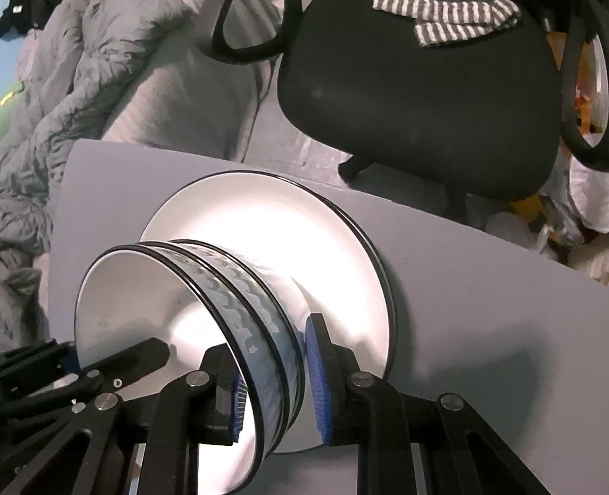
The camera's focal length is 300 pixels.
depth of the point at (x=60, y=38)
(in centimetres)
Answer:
Approximately 61.3 centimetres.
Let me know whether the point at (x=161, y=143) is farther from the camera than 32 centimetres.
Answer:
Yes.
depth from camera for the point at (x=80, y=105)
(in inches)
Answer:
Approximately 19.8 inches.
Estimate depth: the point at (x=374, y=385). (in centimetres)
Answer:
Approximately 7.5 centimetres.
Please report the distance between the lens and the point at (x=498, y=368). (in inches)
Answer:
Approximately 5.7 inches.
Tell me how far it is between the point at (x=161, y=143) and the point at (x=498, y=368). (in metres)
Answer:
Approximately 0.791 metres.
